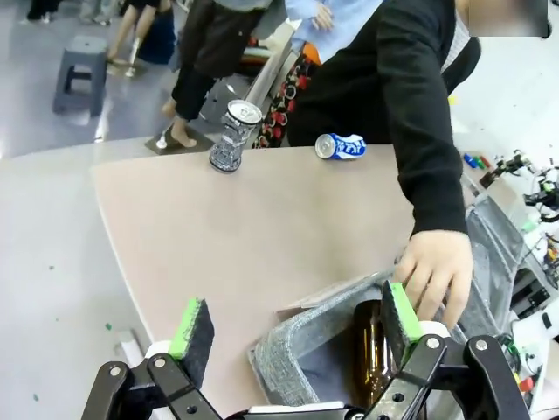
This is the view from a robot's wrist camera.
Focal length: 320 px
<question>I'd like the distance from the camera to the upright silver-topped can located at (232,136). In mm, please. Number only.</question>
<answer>458</answer>
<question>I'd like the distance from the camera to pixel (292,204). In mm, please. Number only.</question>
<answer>530</answer>
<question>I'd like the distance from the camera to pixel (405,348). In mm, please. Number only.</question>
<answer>100</answer>
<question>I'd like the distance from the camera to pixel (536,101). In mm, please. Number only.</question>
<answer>2194</answer>
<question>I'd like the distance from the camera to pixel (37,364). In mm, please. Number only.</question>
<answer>779</answer>
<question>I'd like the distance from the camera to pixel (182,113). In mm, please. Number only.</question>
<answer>1597</answer>
